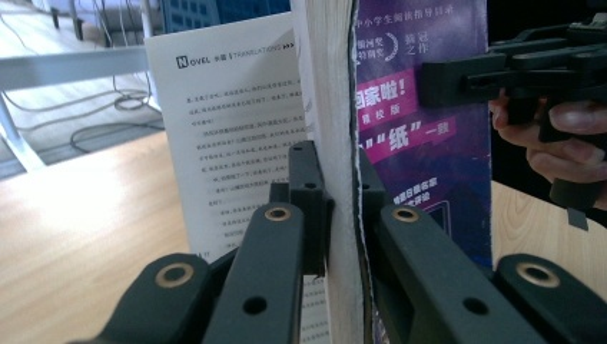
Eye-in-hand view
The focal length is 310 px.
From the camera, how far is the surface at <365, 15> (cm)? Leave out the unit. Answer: 14.6
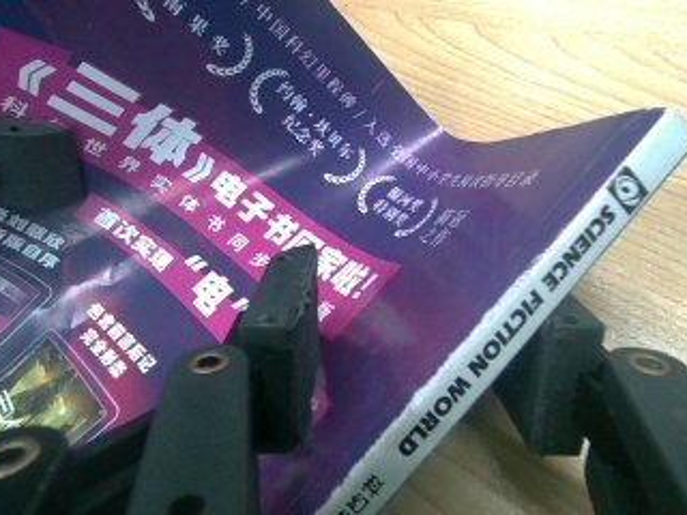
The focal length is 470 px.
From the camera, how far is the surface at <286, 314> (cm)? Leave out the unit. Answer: 6.9
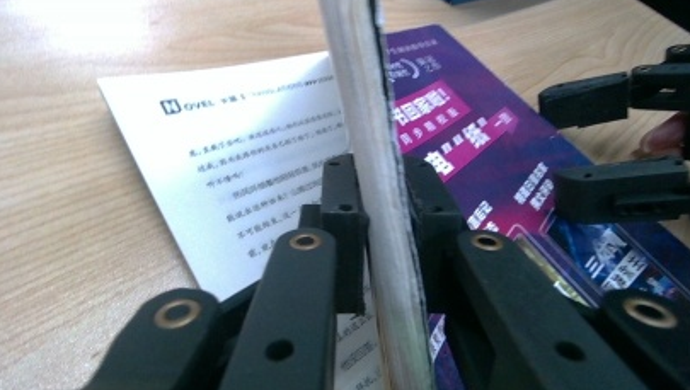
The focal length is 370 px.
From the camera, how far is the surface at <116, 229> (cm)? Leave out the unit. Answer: 11.2
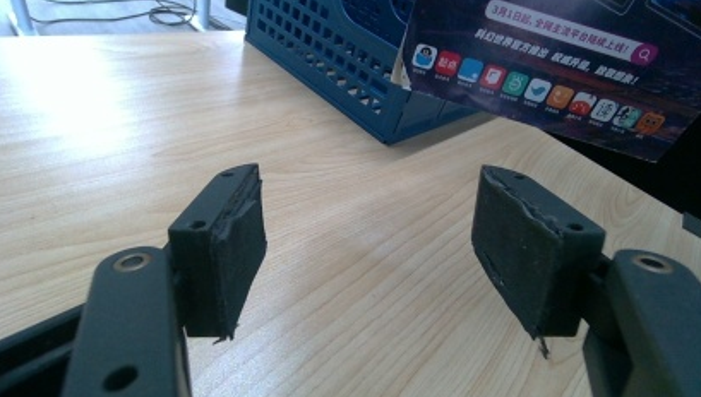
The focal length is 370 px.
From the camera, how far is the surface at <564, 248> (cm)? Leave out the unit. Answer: 7.2
